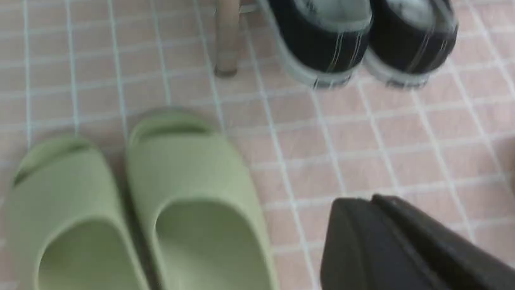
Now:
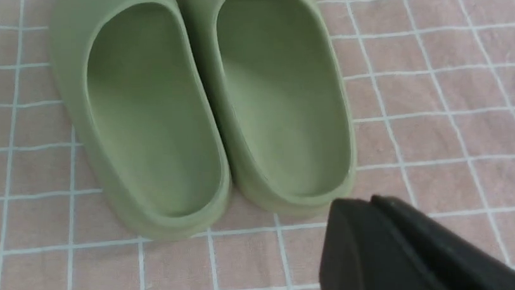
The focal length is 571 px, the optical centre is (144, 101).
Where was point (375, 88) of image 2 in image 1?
[307, 259]
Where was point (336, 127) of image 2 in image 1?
out of view
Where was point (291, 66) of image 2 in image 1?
[228, 254]
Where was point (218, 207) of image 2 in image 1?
out of view
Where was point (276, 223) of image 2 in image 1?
out of view
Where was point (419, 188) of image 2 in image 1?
out of view
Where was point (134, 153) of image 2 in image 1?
out of view
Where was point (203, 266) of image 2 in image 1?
out of view
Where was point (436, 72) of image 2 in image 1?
hidden
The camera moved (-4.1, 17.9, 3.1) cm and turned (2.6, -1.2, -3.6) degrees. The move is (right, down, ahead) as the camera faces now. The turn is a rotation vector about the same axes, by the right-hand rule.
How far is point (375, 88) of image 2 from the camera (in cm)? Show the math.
In image 1: (307, 259)
Lens distortion: small
Without the rotation = (307, 259) rotated by (-2.6, 1.2, 3.6) degrees = (311, 299)
Shift in y = 299 - 88 = 211 px
Pixels from centre = 299 - 101 = 198 px
Depth = (focal length × move down - pixels from centre × move ahead) / shift = (571 × 17.9 - 198 × 3.1) / 211 = (10220.9 - 613.8) / 211 = 9607.1 / 211 = 45.5 cm
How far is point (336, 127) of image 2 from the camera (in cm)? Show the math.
In image 1: out of view, so can't triangulate
Depth by eye ≈ 40.3 cm
